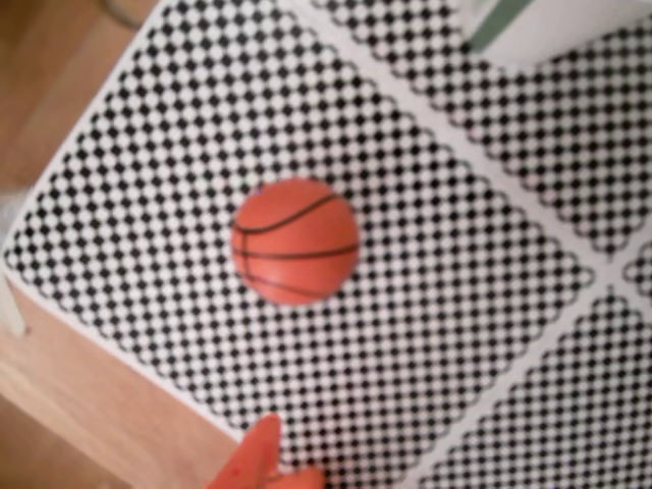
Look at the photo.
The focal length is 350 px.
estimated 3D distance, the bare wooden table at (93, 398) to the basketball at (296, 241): 7.2 inches.
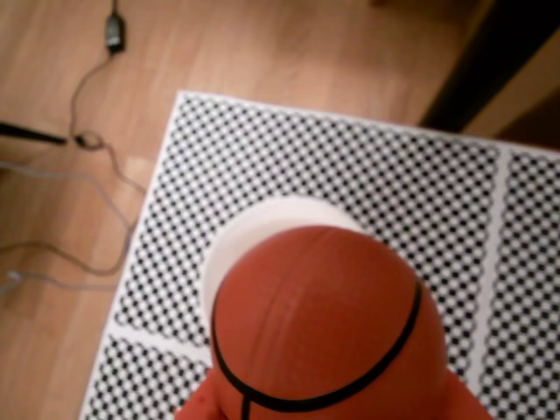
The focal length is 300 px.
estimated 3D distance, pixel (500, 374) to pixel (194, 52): 40.3 inches.
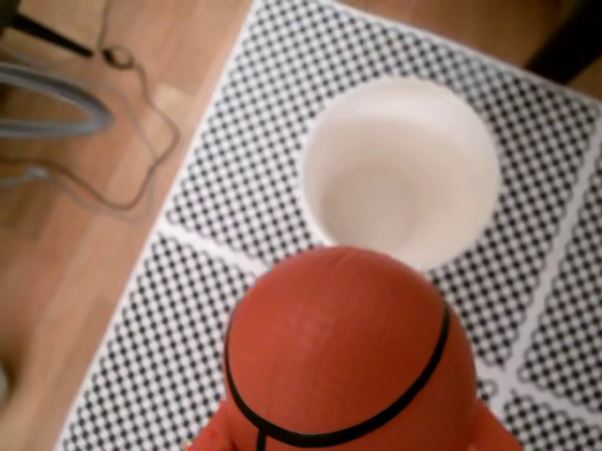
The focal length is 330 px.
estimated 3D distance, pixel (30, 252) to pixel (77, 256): 5.6 inches.
